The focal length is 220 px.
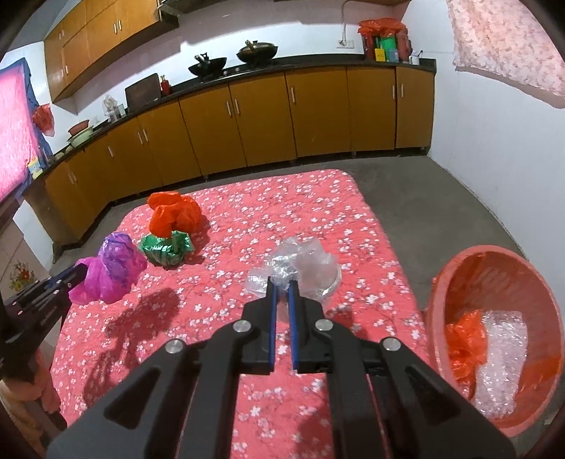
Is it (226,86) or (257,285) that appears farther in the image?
(226,86)

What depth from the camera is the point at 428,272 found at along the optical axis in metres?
0.764

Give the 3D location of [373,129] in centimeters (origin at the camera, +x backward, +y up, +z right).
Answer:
(-141.1, 74.4, 67.4)

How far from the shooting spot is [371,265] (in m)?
0.246

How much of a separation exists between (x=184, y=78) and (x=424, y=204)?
7.115 ft

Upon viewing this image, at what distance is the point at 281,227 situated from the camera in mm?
327

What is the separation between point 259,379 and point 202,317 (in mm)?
100

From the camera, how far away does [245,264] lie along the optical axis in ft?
0.924

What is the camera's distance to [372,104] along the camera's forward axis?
127.9cm

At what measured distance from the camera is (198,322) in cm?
22.2

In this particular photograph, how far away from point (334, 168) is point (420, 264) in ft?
3.137

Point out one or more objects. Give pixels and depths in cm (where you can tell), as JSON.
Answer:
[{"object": "red basket", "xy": [436, 311], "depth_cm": 17.4}, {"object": "grey floor", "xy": [443, 196], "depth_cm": 110.3}, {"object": "green foil wrapper", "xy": [165, 248], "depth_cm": 28.1}, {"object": "clear crumpled plastic wrap", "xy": [301, 264]}, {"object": "cloth-covered table", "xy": [354, 218], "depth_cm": 31.4}, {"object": "orange bag", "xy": [173, 214], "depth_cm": 28.7}]

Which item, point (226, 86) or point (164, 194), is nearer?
point (164, 194)

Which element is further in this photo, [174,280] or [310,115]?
[310,115]

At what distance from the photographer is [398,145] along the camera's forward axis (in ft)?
4.867

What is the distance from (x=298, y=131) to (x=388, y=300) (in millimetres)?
1454

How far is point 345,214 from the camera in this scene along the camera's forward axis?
324mm

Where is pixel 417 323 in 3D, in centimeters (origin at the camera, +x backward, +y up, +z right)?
(-17.9, -9.6, 13.8)
